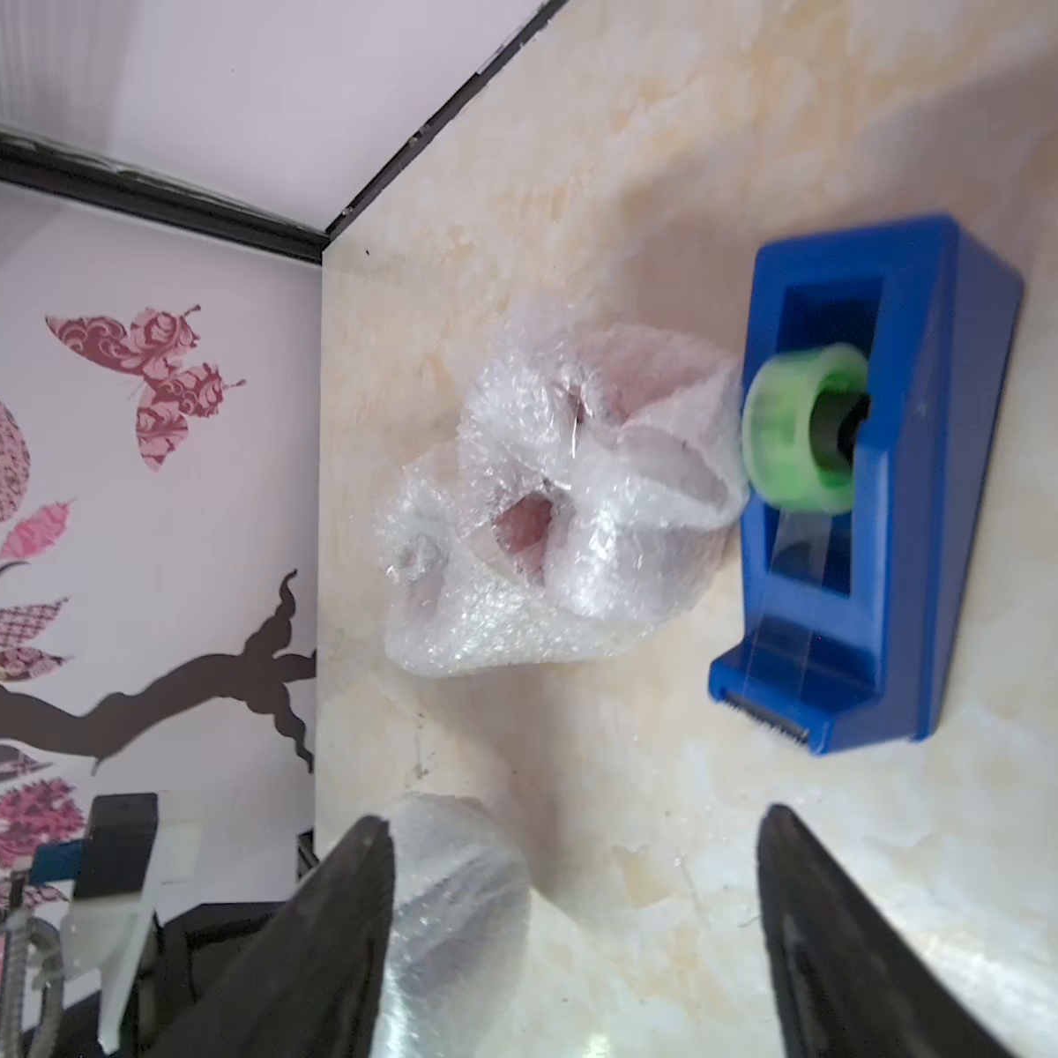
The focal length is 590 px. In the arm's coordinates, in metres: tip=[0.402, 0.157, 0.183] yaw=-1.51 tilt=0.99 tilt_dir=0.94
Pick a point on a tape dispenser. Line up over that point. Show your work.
Tape dispenser: pixel (922, 477)
Spot straight below the gripper: (962, 703)
Gap right in the picture ≈ 0.008 m (measured in the arm's xy plane; from this camera angle, the point appears left of the landing spot)
Gap up in the picture ≈ 0.069 m
Picture right, in the arm's axes = (cos(yaw), sin(yaw)) = (cos(-1.51), sin(-1.51)) = (0.061, -0.998)
Picture up, in the arm's axes = (-sin(yaw), cos(yaw)) = (0.998, 0.061)
Move = gap right × picture right + gap up × picture up = 0.008 × (0.061, -0.998) + 0.069 × (0.998, 0.061) = (0.069, -0.004) m
Target = tip + move = (0.402, 0.157) + (0.069, -0.004) = (0.471, 0.153) m
Length of the move = √(0.069² + (-0.004)²) = 0.069 m
Lined up to begin with (within 0.02 m)? 0.069 ≥ 0.02, so no
